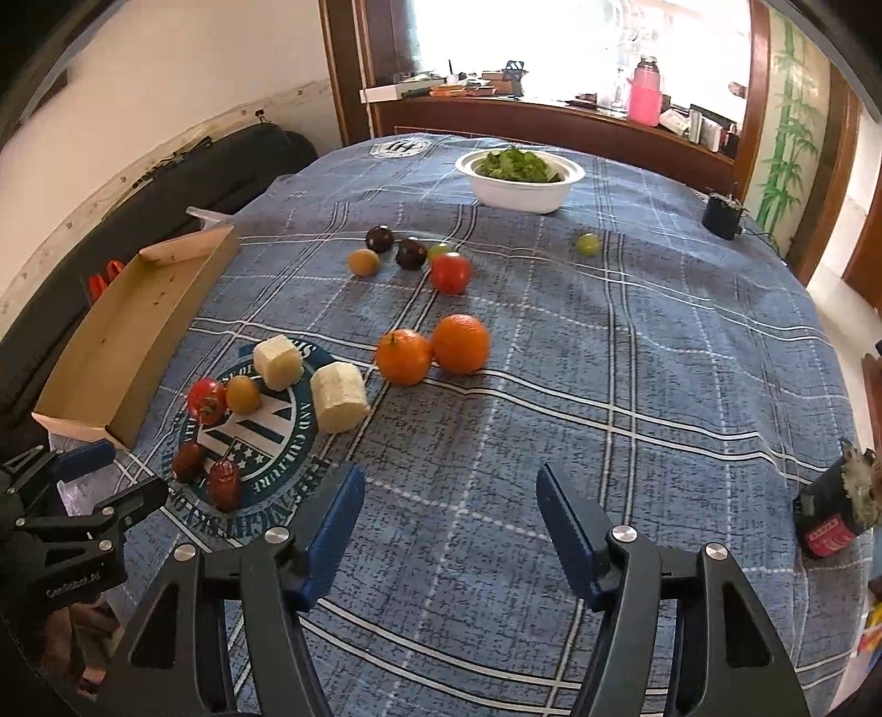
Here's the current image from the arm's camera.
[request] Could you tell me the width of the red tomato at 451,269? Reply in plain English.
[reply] Best guess: 1.2in.
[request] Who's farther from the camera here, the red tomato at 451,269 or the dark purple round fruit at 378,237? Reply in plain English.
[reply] Probably the dark purple round fruit.
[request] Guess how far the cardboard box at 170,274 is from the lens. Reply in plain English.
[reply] Estimated at 13.1in.
